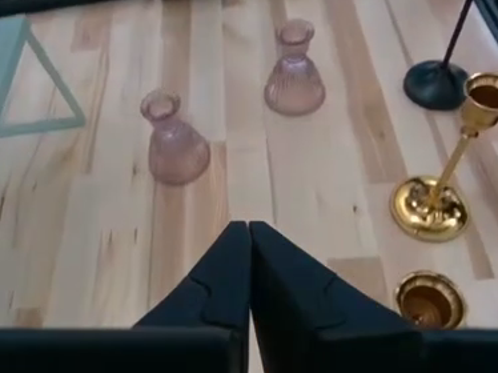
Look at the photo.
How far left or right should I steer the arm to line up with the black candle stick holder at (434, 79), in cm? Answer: Right by 23.4 cm
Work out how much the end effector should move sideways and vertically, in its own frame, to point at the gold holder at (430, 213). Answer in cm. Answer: Right by 19.1 cm, then down by 11.7 cm
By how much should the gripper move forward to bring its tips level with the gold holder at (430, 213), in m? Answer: Around 0.261 m
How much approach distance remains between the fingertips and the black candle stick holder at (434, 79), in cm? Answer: Around 38.0 cm
